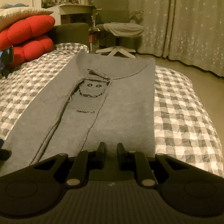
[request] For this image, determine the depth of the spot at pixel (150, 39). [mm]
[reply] approx. 1577 mm
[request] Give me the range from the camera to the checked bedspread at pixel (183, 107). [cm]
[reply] approx. 25.8 cm
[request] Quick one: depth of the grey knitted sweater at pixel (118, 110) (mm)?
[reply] approx. 229 mm
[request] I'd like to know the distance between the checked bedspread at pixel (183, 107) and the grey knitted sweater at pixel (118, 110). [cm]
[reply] approx. 15.4 cm
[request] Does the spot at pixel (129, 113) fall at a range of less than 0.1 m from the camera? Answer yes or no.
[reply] no
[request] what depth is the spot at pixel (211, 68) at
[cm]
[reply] approx. 144.0 cm
